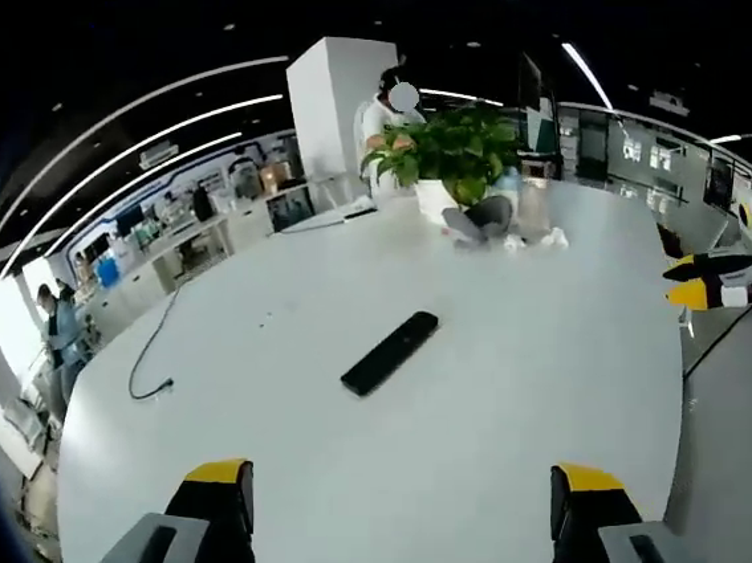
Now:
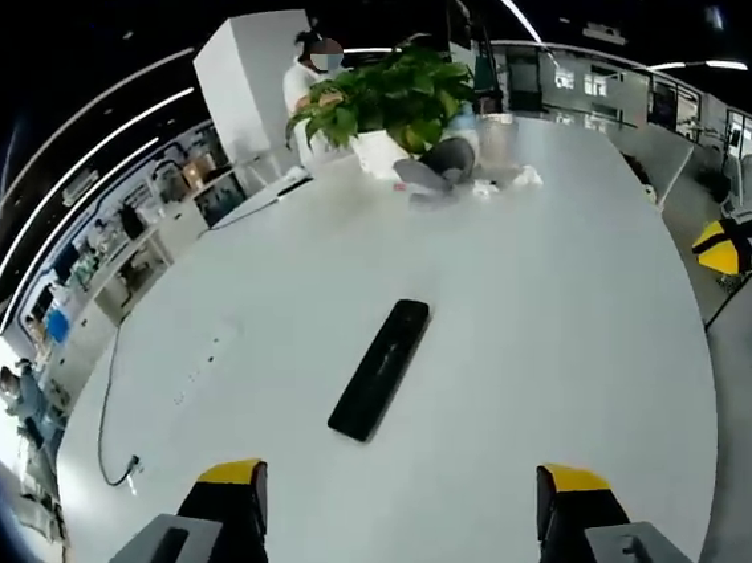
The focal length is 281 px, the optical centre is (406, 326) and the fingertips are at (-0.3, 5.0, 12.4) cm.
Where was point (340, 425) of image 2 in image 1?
[350, 380]
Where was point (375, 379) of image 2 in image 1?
[386, 356]
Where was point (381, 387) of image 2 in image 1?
[388, 362]
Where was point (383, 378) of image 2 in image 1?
[392, 356]
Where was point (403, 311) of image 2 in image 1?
[420, 319]
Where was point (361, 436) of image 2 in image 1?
[362, 391]
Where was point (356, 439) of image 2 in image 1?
[357, 393]
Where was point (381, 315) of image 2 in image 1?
[403, 319]
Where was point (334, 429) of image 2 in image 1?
[344, 382]
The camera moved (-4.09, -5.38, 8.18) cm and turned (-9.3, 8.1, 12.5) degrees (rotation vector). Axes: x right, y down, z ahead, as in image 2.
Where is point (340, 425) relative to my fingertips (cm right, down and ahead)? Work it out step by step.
Same point in image 1: (350, 380)
Lens distortion: small
Without the rotation = (350, 380) rotated by (9.3, -8.1, -12.5) degrees = (318, 350)
Shift in y = 350 - 425 = -75 px
Pixels from centre = 350 - 326 = 24 px
Depth = (focal length * move down - pixels from centre * move ahead) / shift = (281 * (-5.38) - 24 * 8.18) / (-75) = (-1511.78 - 196.32) / (-75) = -1708.1 / (-75) = 22.8 cm
Right of the camera ≈ -5.7 cm
Down from the camera ≈ 8.6 cm
From the fingertips = (right, down, depth) - fingertips = (-5.7, 8.6, 22.8) - (-0.3, 5.0, 12.4) = (-5.4, 3.6, 10.4) cm
Between the fingers? no
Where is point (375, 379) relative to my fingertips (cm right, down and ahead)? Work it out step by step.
Same point in image 1: (386, 356)
Lens distortion: small
Without the rotation = (386, 356) rotated by (9.3, -8.1, -12.5) degrees = (348, 319)
Shift in y = 319 - 379 = -60 px
Pixels from centre = 319 - 326 = -7 px
Depth = (focal length * move down - pixels from centre * move ahead) / shift = (281 * (-5.38) - (-7) * 8.18) / (-60) = (-1511.78 - (-57.26)) / (-60) = -1454.52 / (-60) = 24.2 cm
Right of the camera = (x - centre x) * depth / focal length = (375 - 406) * 24.2 / 281 = -2.7 cm
Down from the camera = (y - centre y) * depth / focal length = (379 - 326) * 24.2 / 281 = 4.6 cm
From the fingertips = (right, down, depth) - fingertips = (-2.7, 4.6, 24.2) - (-0.3, 5.0, 12.4) = (-2.4, -0.4, 11.8) cm
Between the fingers? no
